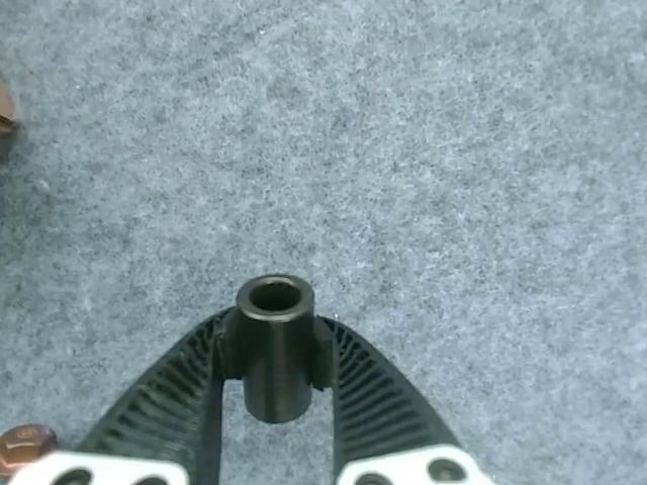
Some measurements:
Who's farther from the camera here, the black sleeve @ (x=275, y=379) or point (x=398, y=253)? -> Point (x=398, y=253)
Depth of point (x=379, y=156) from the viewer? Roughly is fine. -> 14cm
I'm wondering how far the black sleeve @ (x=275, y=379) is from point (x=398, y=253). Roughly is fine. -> 6cm
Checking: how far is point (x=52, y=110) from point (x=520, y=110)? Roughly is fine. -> 15cm
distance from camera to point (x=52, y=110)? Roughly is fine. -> 15cm
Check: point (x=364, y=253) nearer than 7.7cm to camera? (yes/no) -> No
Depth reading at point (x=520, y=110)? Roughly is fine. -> 14cm
